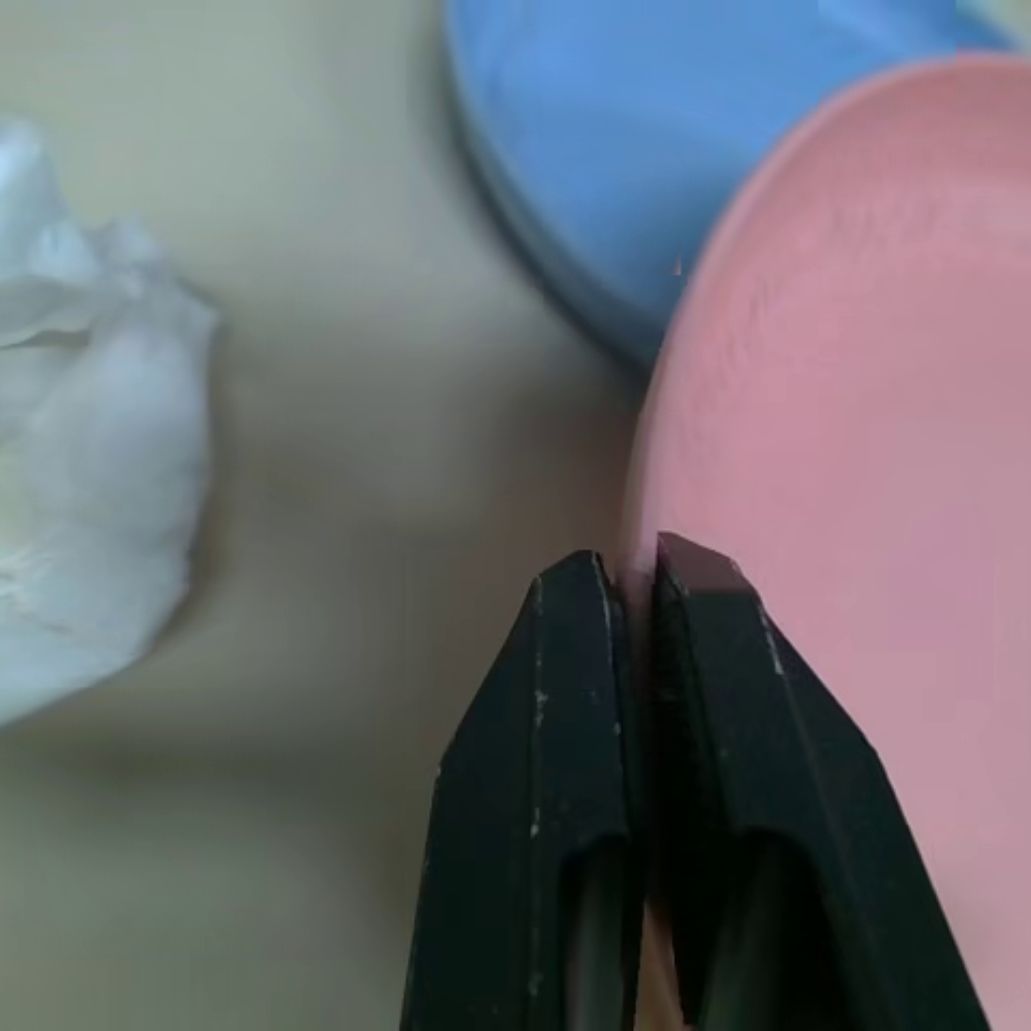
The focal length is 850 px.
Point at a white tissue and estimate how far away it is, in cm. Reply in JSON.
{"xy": [35, 344], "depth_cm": 10.7}
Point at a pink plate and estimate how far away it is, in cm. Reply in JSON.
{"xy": [941, 396], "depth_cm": 14.6}
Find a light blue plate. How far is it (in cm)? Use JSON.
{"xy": [617, 117], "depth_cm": 20.7}
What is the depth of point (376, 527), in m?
0.142
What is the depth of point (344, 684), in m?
0.128
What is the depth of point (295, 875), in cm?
11.6
